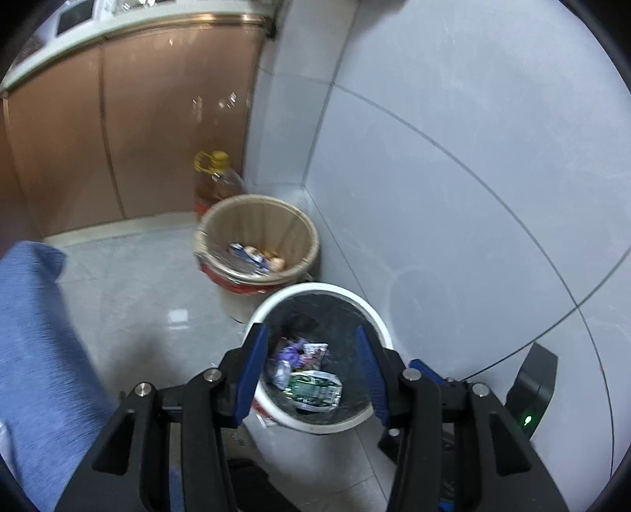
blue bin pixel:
Not in view.
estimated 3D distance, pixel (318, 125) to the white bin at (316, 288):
39.8 centimeters.
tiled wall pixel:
(434, 177)
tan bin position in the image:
(256, 236)
